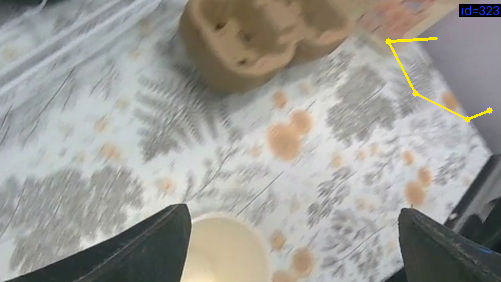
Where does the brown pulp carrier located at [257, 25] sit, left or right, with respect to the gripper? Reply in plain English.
The brown pulp carrier located at [257, 25] lies to the gripper's left.
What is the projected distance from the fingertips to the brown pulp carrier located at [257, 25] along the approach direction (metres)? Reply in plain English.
Projected onto the approach axis, the distance from the fingertips to the brown pulp carrier located at [257, 25] comes to 0.32 m.
